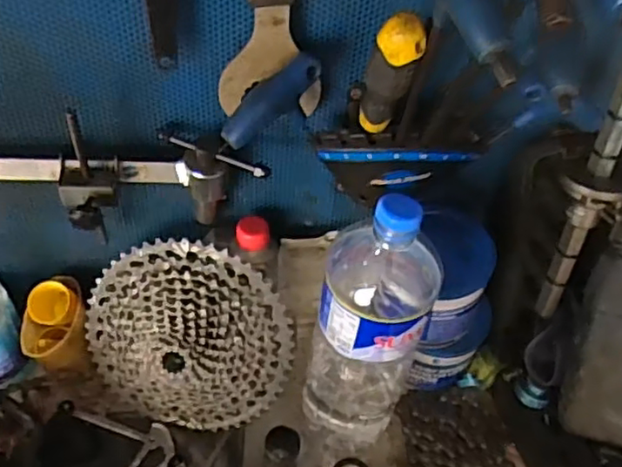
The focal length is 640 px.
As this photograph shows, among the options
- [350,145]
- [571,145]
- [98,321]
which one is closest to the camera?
[350,145]

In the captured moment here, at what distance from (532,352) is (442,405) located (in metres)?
0.107

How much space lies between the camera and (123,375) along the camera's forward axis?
61.8 centimetres

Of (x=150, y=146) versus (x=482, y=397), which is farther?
(x=482, y=397)

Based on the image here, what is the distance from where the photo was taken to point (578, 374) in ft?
1.900

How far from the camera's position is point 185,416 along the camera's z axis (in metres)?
0.627

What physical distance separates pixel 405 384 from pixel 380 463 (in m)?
0.087

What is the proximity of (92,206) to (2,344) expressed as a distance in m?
0.200

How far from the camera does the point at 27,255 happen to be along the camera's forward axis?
600 millimetres

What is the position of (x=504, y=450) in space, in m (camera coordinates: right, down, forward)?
(0.194, 0.218, 0.644)

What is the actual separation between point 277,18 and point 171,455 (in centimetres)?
41.3

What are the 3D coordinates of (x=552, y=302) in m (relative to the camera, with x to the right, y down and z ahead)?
(0.233, 0.067, 0.618)

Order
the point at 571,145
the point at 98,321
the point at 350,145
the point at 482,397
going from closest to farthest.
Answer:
the point at 350,145 < the point at 571,145 < the point at 98,321 < the point at 482,397

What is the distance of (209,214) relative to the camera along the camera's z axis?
57.1 cm

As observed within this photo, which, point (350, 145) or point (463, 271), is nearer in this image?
point (350, 145)

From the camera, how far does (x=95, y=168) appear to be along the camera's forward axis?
0.507 meters

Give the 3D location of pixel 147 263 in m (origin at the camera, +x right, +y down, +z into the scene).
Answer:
(-0.149, 0.027, 0.581)

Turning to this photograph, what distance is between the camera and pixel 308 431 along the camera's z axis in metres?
0.633

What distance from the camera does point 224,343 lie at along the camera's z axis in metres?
0.579

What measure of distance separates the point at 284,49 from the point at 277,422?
371 mm

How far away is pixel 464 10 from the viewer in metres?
0.323

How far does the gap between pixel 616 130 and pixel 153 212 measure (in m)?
0.400

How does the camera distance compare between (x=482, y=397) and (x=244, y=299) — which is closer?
(x=244, y=299)
